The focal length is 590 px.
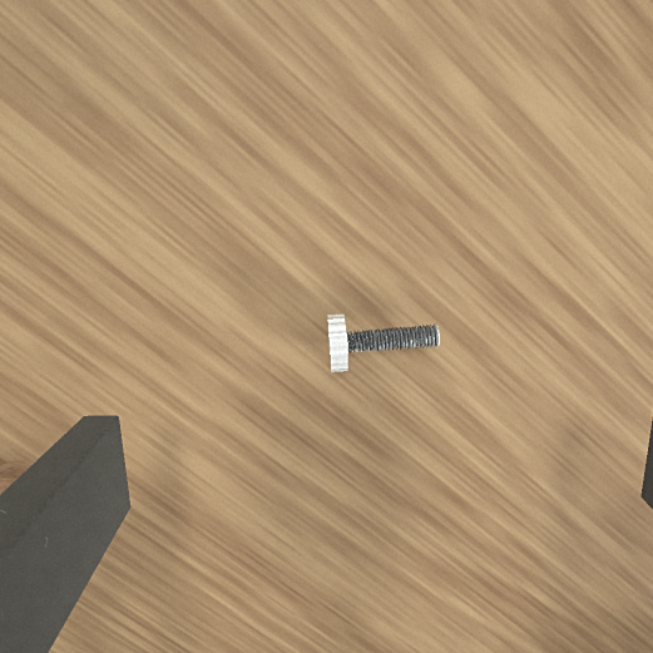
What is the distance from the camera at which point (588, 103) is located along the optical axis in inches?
5.57

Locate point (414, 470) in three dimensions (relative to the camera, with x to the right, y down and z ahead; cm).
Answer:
(2.5, 4.1, 16.6)

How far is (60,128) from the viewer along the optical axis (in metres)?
0.14

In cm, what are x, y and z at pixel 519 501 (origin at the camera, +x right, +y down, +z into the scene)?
(5.6, 5.1, 17.0)

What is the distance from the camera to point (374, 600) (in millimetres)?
177

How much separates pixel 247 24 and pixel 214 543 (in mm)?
136

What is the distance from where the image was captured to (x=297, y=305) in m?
0.15

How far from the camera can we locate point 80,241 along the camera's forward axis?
0.480ft

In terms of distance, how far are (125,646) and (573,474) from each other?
0.14 m

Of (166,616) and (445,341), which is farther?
(166,616)

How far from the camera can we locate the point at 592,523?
172mm

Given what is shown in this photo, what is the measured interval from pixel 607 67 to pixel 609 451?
0.332ft

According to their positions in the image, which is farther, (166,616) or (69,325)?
(166,616)

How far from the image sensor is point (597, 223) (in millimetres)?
149

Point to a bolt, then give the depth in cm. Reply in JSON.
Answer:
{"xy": [375, 340], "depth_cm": 14.5}

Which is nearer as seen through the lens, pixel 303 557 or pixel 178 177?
pixel 178 177

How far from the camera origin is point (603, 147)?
0.14 metres

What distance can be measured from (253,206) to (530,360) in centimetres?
8.3
